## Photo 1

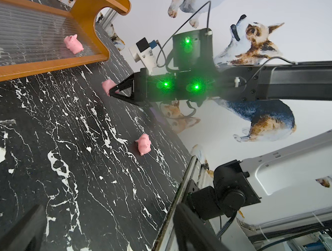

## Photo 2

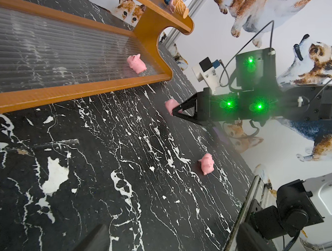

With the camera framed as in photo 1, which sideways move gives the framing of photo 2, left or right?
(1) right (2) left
2
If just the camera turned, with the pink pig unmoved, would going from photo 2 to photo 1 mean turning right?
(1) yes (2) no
1
